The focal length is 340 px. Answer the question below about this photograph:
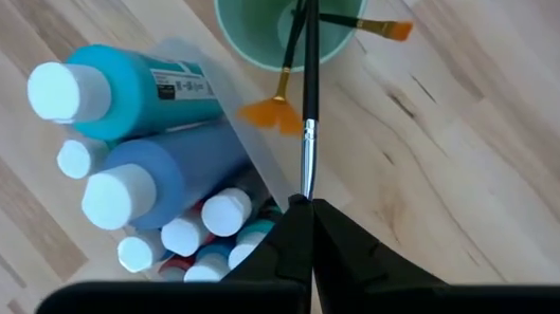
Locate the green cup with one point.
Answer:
[249, 25]

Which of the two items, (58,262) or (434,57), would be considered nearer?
(434,57)

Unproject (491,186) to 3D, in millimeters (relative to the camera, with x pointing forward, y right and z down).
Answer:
(276, 171, 24)

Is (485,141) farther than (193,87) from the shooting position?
Yes

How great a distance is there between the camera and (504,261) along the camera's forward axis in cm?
28.4

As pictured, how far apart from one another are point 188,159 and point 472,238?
9.48 inches

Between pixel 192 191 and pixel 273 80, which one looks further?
pixel 273 80

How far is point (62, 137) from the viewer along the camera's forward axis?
348mm

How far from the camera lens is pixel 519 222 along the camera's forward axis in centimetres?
27.7

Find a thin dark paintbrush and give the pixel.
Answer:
(310, 68)

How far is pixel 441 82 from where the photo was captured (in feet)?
0.886

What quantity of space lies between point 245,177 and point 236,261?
0.238ft

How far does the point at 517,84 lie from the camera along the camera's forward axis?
260 mm

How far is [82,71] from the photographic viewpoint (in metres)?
0.155

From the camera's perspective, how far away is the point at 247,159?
11.06 inches

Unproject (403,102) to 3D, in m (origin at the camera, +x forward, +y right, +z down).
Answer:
(0.278, 0.100, -0.045)

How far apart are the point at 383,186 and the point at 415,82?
0.089 metres

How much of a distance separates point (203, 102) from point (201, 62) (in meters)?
0.078

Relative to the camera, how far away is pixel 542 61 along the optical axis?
0.254 metres
